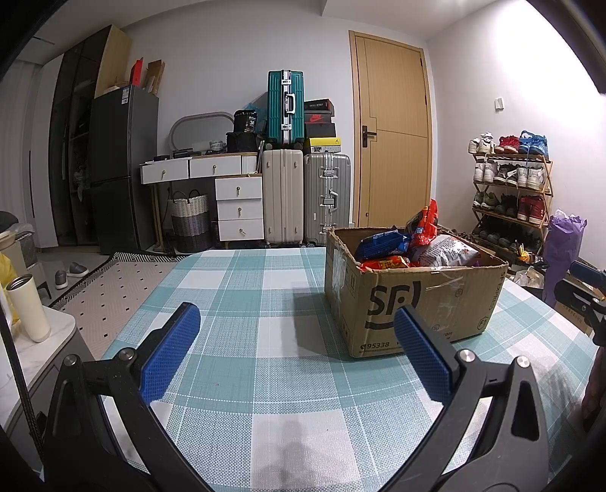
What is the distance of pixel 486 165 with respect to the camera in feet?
4.006

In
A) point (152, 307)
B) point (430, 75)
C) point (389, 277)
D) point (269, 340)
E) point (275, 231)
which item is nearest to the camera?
point (389, 277)

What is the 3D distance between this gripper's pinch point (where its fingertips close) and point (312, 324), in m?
0.174

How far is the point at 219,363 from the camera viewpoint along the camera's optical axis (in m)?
0.212

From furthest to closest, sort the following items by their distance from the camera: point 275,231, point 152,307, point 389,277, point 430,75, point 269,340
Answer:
1. point 430,75
2. point 275,231
3. point 152,307
4. point 269,340
5. point 389,277

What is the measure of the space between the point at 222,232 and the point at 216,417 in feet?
5.437

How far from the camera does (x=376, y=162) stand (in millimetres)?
2162

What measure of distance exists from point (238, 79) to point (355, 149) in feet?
4.314

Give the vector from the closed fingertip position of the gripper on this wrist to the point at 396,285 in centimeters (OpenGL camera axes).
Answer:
(8.7, -0.7, -5.8)

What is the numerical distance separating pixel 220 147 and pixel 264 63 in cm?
97.7

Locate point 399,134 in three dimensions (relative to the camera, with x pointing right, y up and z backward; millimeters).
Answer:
(1065, 1067, -2101)

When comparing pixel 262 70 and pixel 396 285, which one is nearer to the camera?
pixel 396 285

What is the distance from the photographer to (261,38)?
5.438ft

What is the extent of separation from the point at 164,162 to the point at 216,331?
1632 millimetres

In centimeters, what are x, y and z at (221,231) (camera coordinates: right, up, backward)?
(-57.8, 4.8, -171.1)

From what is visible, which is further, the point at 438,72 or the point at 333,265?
the point at 438,72

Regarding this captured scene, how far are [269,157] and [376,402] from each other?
63.36 inches

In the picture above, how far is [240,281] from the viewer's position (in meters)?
0.394

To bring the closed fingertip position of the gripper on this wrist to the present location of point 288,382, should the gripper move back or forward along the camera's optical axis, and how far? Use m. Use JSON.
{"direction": "forward", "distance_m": 0.062}

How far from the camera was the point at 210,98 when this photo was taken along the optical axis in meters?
1.786

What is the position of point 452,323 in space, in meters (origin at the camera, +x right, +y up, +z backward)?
(0.172, -0.096, -0.204)

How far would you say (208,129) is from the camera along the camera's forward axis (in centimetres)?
181.2

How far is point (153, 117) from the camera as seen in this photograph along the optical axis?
65.47 inches

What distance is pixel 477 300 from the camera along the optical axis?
0.643 ft

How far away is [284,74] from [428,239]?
68.25 inches

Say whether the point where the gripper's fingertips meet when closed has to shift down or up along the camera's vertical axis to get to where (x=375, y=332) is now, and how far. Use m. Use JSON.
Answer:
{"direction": "down", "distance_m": 0.057}
